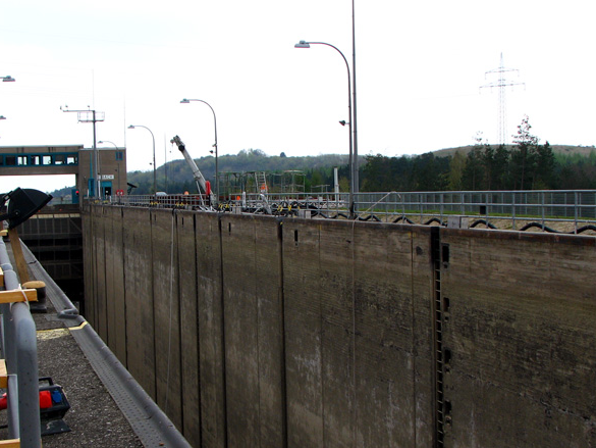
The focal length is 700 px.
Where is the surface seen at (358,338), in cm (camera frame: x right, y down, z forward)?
(89, 169, 1029)

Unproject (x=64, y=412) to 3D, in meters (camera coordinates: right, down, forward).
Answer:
(-2.25, 1.82, 6.67)

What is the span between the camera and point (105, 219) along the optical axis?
36.6 metres

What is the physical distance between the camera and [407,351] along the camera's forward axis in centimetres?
913

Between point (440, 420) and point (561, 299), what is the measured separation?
238cm

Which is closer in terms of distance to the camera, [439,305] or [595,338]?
[595,338]

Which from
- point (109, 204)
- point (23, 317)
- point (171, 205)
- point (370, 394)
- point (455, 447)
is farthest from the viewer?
point (109, 204)

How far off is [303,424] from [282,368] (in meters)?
1.22

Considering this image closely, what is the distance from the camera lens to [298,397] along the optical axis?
12165 mm

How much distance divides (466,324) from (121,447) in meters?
4.11

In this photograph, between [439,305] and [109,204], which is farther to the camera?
[109,204]

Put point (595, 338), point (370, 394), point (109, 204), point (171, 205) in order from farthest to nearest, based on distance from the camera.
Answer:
point (109, 204) → point (171, 205) → point (370, 394) → point (595, 338)

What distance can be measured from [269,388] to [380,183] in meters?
55.9

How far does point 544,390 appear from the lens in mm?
6984

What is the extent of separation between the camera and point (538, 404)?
23.1 ft

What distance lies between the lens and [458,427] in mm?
8093

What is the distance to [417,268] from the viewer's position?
905cm

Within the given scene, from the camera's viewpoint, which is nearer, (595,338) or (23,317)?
(23,317)

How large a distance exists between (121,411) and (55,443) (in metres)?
0.89

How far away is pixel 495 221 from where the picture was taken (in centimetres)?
1731

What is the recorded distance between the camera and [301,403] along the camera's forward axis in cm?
1206

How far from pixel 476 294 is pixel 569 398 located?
1673mm

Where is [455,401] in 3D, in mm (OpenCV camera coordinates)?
(1856, 2085, 8181)
